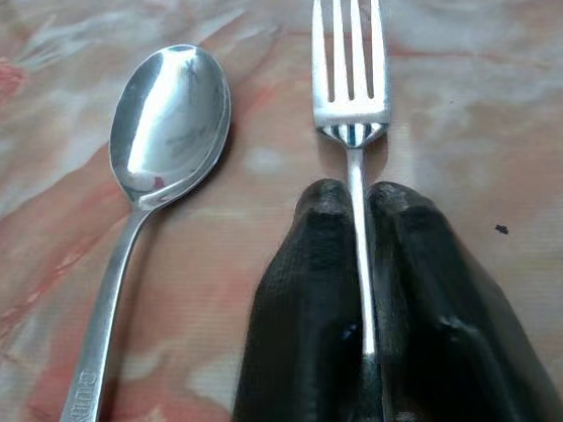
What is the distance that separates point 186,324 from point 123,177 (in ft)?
0.164

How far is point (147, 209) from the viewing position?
11.6 cm

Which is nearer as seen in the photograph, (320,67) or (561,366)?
(561,366)

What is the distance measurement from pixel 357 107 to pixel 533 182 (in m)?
0.053

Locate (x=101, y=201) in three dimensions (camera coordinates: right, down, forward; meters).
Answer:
(-0.056, -0.003, 0.130)

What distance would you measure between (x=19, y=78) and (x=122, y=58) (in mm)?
48

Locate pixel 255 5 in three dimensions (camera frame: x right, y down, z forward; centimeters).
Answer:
(-1.2, -9.2, 18.4)

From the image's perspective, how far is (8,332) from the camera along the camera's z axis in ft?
0.356

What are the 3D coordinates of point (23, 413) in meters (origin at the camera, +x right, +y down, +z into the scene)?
(-0.058, 0.046, 0.094)

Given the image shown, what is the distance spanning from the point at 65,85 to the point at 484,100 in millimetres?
162

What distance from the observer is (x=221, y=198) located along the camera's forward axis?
12.1 centimetres

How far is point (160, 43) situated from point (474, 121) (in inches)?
5.25

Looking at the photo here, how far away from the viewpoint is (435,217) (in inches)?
3.46

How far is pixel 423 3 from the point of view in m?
0.160

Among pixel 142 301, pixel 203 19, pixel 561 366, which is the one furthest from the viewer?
pixel 203 19

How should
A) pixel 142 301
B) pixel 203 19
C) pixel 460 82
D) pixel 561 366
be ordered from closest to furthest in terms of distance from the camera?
1. pixel 561 366
2. pixel 142 301
3. pixel 460 82
4. pixel 203 19

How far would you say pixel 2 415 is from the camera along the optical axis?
0.312ft

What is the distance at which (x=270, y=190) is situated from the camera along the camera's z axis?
11.9cm

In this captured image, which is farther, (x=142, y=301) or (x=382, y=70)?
(x=382, y=70)

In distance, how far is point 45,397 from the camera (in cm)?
9.6

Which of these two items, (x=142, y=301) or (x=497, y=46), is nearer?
(x=142, y=301)

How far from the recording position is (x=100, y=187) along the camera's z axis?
0.440ft

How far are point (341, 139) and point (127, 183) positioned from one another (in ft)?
0.212
